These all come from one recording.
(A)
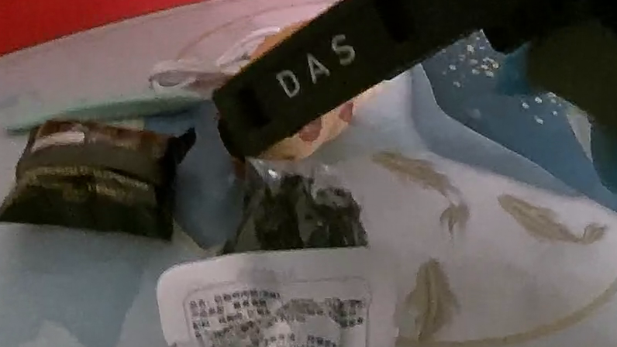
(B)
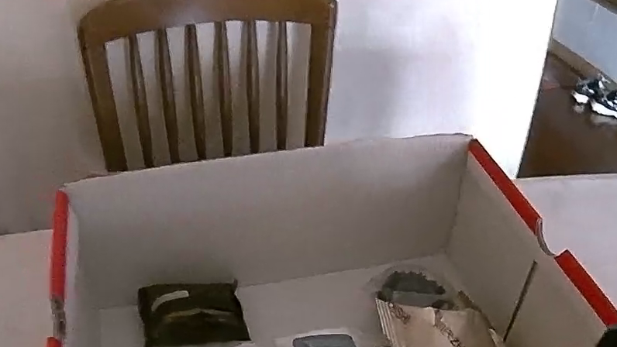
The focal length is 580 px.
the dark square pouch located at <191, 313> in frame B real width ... 40 millimeters
